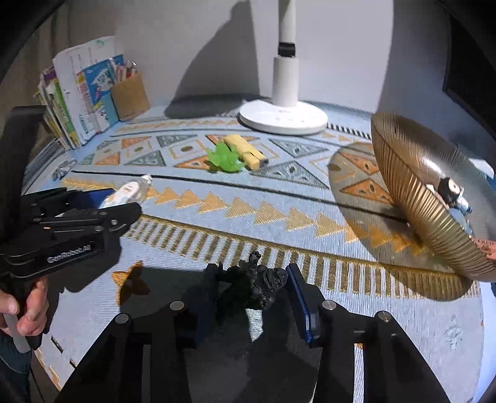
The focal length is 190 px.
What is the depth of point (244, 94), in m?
0.377
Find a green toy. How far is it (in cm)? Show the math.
Position in the image: (224, 158)
Edges: (217, 167), (231, 150)
Size in pixels = √((231 − 217)² + (167 − 150)²) = 22 px
Physical size ≈ 2.3 cm
Distance = focal length × physical size ÷ size in pixels = 190 × 2.3 ÷ 22 = 19.9 cm
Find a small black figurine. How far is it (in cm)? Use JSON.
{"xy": [254, 289], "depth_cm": 11.1}
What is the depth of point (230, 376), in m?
0.088
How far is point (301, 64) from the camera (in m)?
0.285
